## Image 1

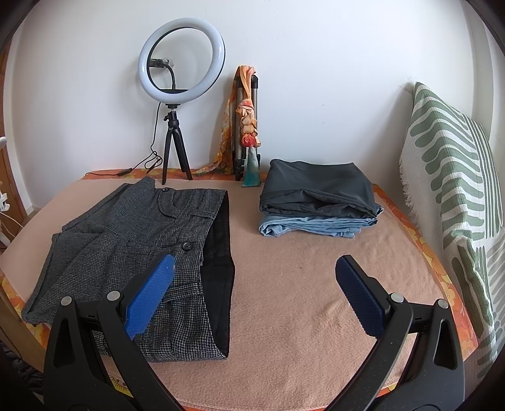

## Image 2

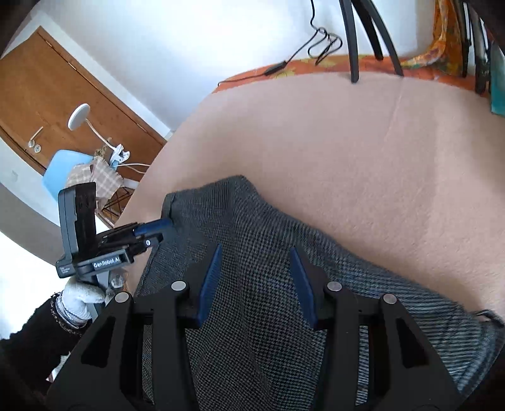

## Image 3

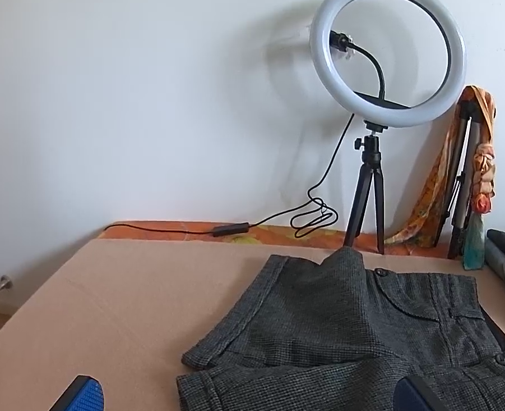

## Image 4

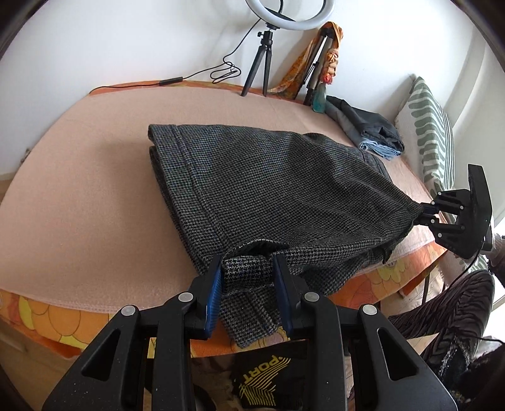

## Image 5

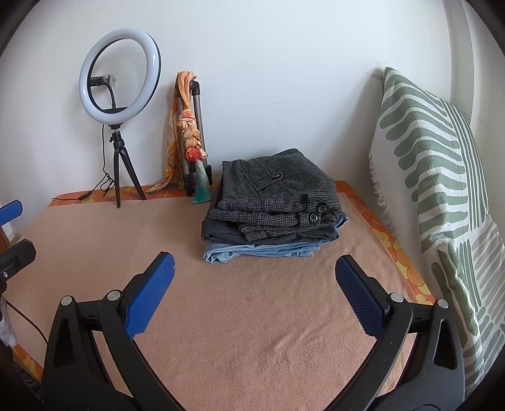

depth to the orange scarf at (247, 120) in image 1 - 46.4 cm
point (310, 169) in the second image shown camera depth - 21.3 cm
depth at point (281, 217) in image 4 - 18.3 cm
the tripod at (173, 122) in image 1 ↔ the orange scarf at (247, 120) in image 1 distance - 20.8 cm
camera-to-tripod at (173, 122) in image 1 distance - 48.0 cm
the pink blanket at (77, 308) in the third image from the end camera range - 40.4 cm
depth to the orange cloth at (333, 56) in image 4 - 38.4 cm
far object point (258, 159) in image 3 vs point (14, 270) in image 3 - Point (14, 270) in image 3
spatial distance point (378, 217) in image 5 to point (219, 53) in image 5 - 64.9 cm
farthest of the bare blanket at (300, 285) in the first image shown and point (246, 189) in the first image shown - Point (246, 189) in the first image shown
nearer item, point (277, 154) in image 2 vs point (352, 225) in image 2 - Point (352, 225) in image 2
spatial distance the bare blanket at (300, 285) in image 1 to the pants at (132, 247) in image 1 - 29.0 cm
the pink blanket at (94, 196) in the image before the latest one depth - 16.7 cm
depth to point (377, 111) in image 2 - 19.3 cm
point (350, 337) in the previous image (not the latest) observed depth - 6.0 cm
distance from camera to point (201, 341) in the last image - 21.9 cm
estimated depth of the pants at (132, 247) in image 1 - 28.8 cm
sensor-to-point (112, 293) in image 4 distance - 12.0 cm
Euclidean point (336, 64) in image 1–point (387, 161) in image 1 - 37.7 cm
